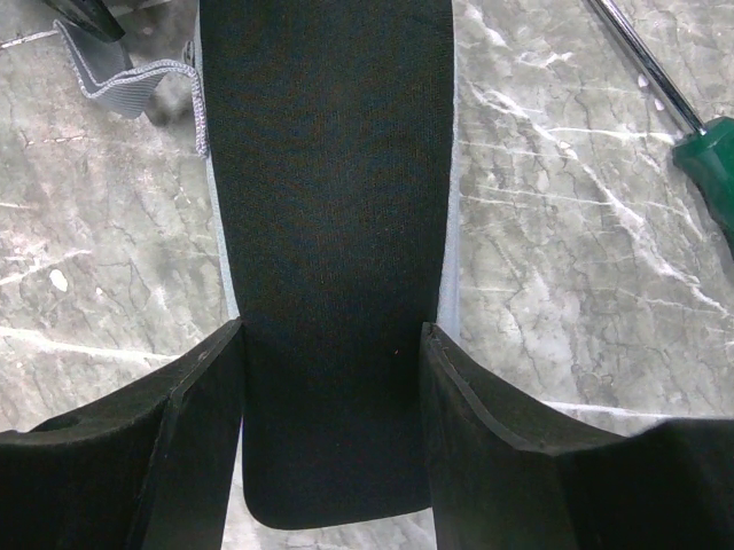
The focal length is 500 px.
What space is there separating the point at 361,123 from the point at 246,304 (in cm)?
5.8

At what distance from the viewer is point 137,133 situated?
0.18 meters

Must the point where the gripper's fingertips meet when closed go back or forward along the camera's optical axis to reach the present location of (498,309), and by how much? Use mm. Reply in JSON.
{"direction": "forward", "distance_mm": 43}

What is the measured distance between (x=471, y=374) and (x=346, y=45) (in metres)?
0.09

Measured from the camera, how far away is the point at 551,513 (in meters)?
0.05

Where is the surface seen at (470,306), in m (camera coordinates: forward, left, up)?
(0.191, -0.039, -0.012)

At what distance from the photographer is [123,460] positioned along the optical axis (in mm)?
66

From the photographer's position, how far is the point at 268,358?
0.14 m

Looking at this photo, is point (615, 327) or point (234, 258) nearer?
point (234, 258)

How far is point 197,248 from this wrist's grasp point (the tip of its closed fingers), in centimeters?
6.9

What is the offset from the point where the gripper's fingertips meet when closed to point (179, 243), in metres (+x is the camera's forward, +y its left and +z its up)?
(0.034, 0.060, 0.030)

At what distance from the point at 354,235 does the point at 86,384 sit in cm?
13.1

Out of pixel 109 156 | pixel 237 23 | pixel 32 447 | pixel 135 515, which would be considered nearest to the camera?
pixel 32 447

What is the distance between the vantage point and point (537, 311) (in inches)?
7.59

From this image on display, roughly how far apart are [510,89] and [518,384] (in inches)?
4.38

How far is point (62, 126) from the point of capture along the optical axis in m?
0.17

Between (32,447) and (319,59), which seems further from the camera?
(319,59)

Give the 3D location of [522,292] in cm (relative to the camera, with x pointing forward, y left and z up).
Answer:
(19.1, -5.9, -0.7)

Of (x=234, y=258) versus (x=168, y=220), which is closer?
(x=234, y=258)

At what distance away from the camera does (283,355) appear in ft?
0.45

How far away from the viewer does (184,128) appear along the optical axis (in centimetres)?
17.6

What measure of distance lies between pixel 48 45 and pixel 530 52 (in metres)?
0.17

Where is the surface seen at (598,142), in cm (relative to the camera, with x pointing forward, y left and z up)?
(18.4, -8.4, 4.9)

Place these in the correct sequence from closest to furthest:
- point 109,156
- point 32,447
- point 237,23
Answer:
point 32,447 < point 237,23 < point 109,156

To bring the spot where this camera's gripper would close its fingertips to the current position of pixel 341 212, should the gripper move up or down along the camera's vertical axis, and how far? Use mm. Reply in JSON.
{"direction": "up", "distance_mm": 35}

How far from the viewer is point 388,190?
134 mm

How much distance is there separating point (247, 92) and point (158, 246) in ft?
0.27
